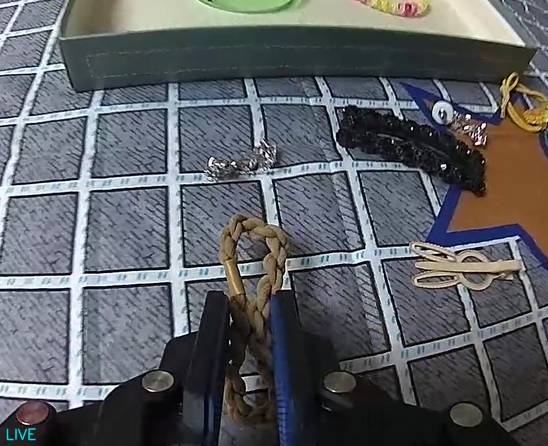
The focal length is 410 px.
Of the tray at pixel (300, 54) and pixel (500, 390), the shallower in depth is pixel (500, 390).
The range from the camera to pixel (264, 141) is 18.4 centimetres.
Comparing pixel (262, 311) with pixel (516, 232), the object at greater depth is pixel (516, 232).
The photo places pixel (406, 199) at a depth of 18.0 centimetres.
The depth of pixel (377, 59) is 20.8 centimetres.
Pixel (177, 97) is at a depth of 19.1 centimetres.
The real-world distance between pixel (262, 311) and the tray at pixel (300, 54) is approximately 13.4 centimetres.
